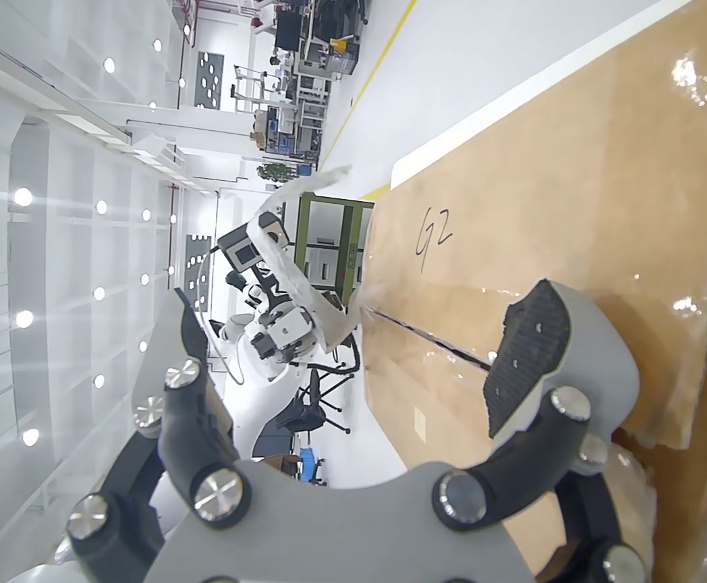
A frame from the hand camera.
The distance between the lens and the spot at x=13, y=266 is 353.7 centimeters.
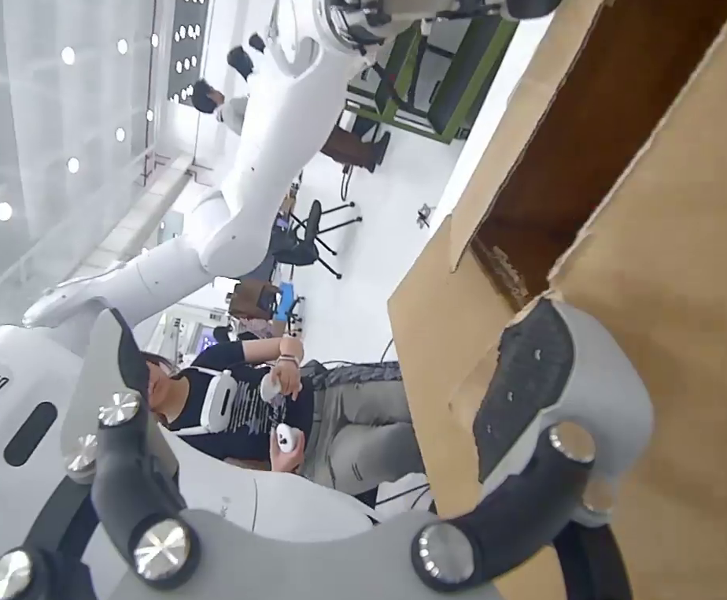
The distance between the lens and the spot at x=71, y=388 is 38.1 centimeters.
